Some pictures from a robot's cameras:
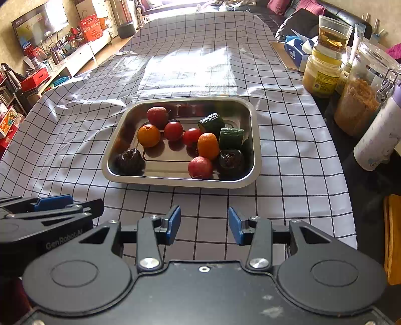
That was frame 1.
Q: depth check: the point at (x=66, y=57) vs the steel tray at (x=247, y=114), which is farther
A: Looks like the point at (x=66, y=57).
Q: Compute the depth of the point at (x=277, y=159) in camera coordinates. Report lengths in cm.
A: Roughly 29.5cm from the viewpoint.
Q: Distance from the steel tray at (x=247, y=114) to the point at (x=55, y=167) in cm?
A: Best guess: 43.8cm.
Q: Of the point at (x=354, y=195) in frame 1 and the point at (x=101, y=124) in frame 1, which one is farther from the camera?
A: The point at (x=101, y=124) in frame 1 sits farther back.
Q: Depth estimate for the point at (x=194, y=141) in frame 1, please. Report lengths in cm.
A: Close to 30.1cm.
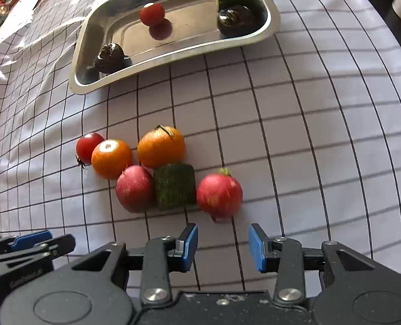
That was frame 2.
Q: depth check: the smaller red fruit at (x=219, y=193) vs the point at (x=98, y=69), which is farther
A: I think the point at (x=98, y=69).
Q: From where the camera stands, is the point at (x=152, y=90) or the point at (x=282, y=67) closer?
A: Going with the point at (x=282, y=67).
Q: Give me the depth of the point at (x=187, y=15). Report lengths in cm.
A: Its depth is about 25.8cm.
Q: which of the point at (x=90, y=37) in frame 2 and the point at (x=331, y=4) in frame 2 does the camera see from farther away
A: The point at (x=90, y=37) in frame 2 is the farther one.
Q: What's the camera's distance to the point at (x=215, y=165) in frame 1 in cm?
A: About 29.5cm.
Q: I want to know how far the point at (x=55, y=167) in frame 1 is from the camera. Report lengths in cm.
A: The camera is 33.5cm from the point at (x=55, y=167) in frame 1.
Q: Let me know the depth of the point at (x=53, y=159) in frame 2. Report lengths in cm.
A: The point at (x=53, y=159) in frame 2 sits about 26.7cm away.
